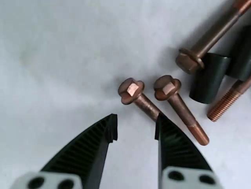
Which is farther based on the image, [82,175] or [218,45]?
[218,45]

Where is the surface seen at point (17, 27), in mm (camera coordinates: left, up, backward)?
(70, 43, -115)

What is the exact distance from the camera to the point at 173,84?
0.123m

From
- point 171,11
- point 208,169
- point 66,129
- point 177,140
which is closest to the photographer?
point 208,169

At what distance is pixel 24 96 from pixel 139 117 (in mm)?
88

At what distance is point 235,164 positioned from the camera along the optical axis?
0.170 m

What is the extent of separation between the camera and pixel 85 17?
11.7 cm

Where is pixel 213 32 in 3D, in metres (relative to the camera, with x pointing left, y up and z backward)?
(-0.059, 0.042, -0.121)

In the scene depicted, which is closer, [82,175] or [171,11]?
[82,175]

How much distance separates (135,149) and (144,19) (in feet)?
0.339

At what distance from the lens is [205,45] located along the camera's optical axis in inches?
4.76

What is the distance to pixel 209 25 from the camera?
0.413 feet

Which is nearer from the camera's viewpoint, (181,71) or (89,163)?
(89,163)

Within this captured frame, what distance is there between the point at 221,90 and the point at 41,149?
154 mm

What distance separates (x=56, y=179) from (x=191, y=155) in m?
0.063

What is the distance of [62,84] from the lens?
0.130 meters

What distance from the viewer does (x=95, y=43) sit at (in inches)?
4.82

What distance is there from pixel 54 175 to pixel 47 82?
0.242 ft

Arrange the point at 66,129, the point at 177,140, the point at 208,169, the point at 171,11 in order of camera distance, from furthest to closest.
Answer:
the point at 66,129 > the point at 171,11 > the point at 177,140 > the point at 208,169

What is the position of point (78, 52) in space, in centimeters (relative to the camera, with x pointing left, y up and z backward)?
(3.3, 2.9, -12.3)

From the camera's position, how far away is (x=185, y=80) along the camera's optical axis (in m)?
0.137

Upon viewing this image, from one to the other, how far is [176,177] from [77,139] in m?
0.056

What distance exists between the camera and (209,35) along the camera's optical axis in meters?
0.121
